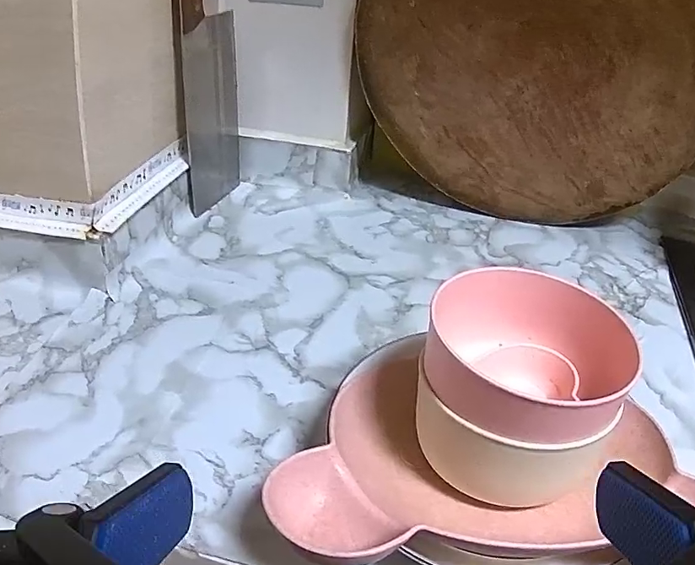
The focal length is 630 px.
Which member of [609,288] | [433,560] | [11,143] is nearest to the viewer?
[433,560]

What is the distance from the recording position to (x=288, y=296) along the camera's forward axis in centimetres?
51.9

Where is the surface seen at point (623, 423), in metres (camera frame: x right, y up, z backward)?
(0.169, -0.086, -0.355)

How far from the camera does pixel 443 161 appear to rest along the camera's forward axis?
640 mm

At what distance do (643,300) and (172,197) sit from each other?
0.460 metres

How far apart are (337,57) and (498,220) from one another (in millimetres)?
243

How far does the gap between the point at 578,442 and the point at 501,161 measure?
1.333ft

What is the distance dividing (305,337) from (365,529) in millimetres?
210

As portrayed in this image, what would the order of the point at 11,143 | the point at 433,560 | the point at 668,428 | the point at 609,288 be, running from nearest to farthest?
the point at 433,560
the point at 668,428
the point at 11,143
the point at 609,288

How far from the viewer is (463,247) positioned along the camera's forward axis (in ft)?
1.991

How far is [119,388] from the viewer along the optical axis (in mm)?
414

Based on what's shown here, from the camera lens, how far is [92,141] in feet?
1.503

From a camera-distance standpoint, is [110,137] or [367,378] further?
[110,137]

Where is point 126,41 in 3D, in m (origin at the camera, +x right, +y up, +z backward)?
(-0.182, 0.196, -0.467)

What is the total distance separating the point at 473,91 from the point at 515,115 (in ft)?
0.159

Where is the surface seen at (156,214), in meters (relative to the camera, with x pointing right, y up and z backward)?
(-0.176, 0.063, -0.561)

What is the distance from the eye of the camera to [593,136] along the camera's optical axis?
59.4 centimetres

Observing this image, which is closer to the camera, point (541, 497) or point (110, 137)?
point (541, 497)

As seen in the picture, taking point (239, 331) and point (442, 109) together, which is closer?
point (239, 331)

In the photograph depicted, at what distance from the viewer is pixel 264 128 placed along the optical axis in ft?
2.206

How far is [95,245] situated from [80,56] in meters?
0.150

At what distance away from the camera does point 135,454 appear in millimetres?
365

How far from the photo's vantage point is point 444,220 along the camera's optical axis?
2.136 ft
